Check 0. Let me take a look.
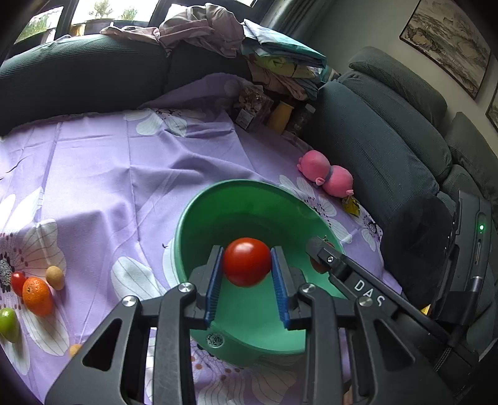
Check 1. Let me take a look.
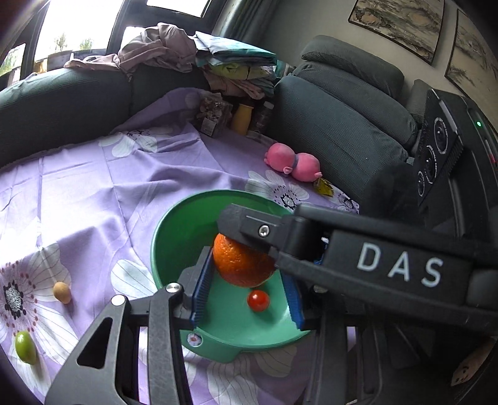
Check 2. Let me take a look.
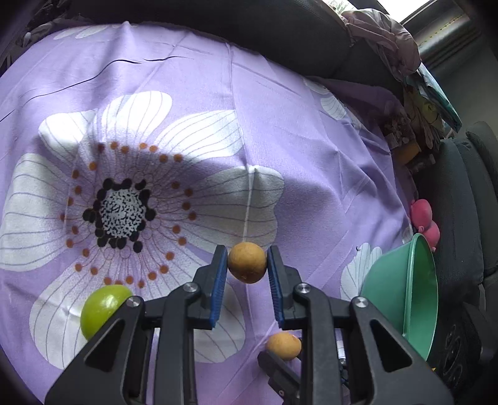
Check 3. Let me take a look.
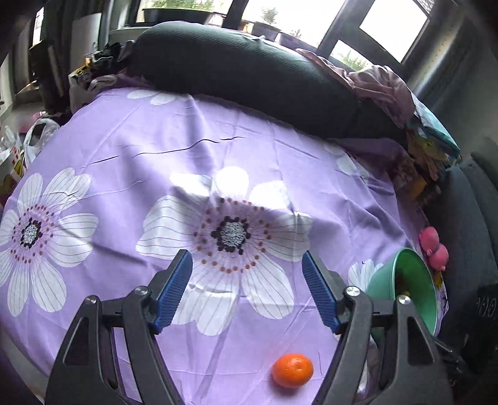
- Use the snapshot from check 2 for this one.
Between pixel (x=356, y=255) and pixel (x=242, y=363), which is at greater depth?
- Pixel (x=356, y=255)
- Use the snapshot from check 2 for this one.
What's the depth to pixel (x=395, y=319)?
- Approximately 11.4 cm
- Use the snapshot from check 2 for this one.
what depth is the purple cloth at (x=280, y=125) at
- Approximately 22.5 cm
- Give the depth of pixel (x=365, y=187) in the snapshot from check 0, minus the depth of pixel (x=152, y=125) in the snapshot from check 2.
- 43.7 cm
